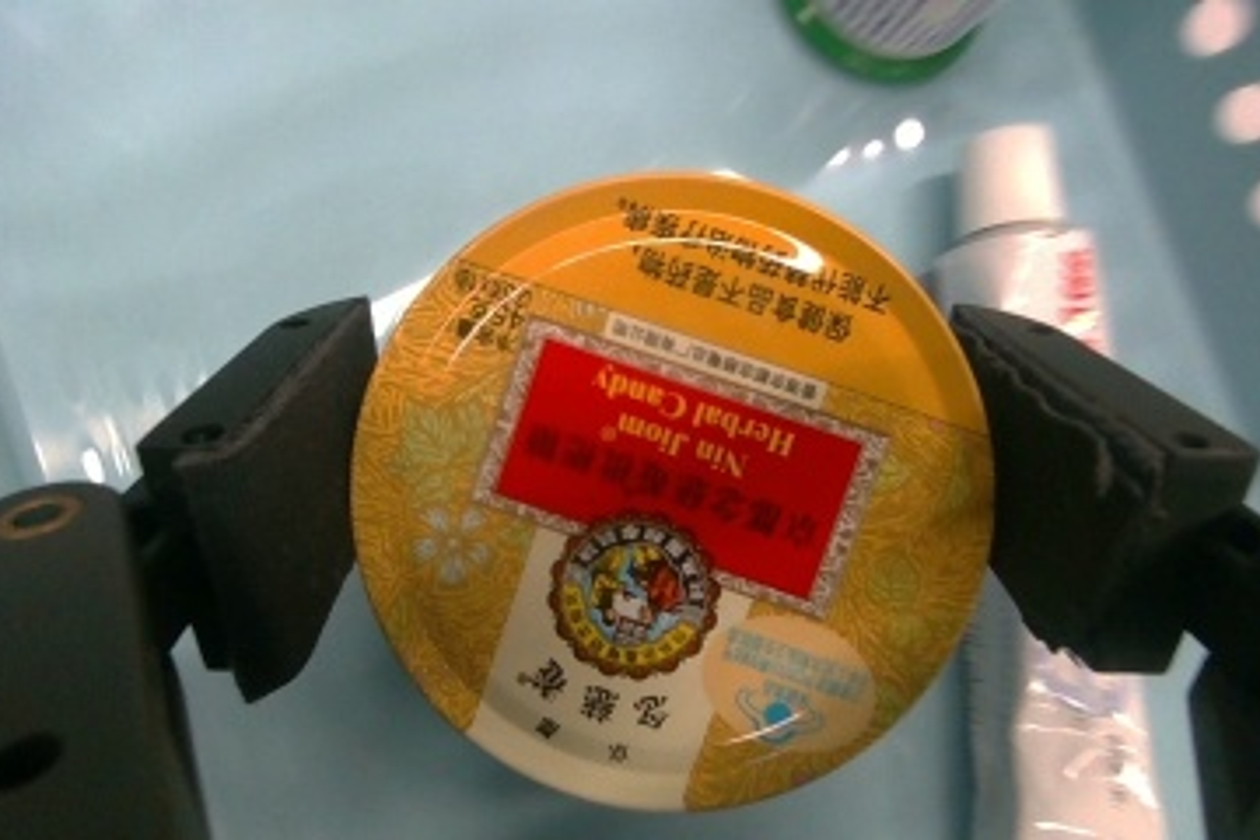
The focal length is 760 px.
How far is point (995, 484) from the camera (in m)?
0.078
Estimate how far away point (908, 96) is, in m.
0.132
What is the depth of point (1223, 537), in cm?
6.1
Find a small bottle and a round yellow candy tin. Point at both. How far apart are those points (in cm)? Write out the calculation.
Small bottle: at (890, 40), depth ≈ 12.2 cm
Round yellow candy tin: at (673, 456), depth ≈ 7.4 cm
Gap in the image plane ≈ 7.6 cm
Depth gap = 12.2 − 7.4 = 4.8 cm
Distance = √(gap in the image plane² + depth gap²) = √(7.6² + 4.8²) = 9.0 cm
